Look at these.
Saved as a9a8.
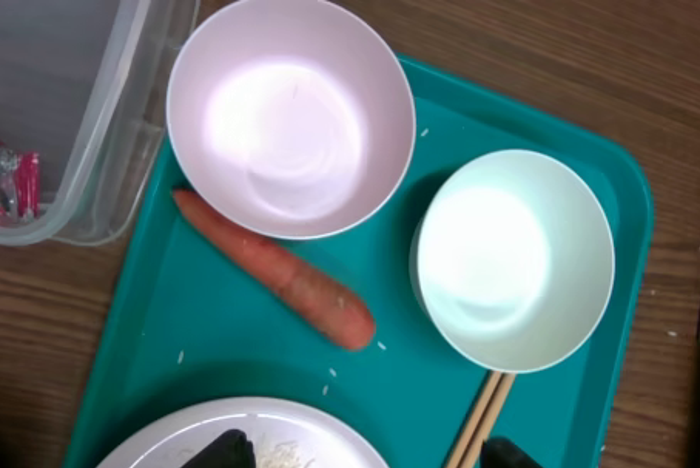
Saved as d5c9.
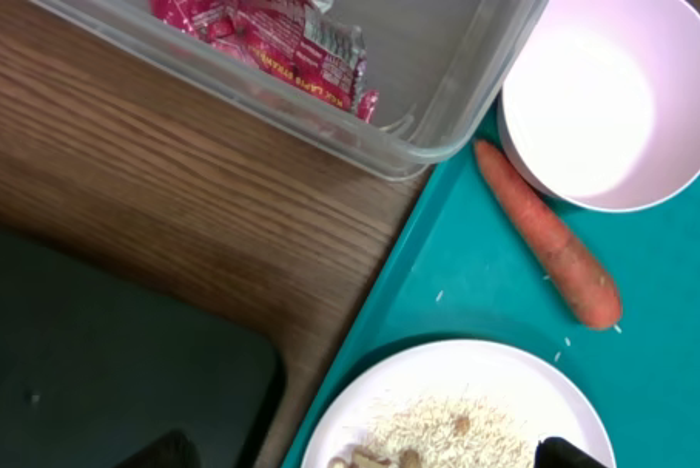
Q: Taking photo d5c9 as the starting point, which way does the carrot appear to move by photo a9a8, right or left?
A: left
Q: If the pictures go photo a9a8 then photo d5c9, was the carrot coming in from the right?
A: no
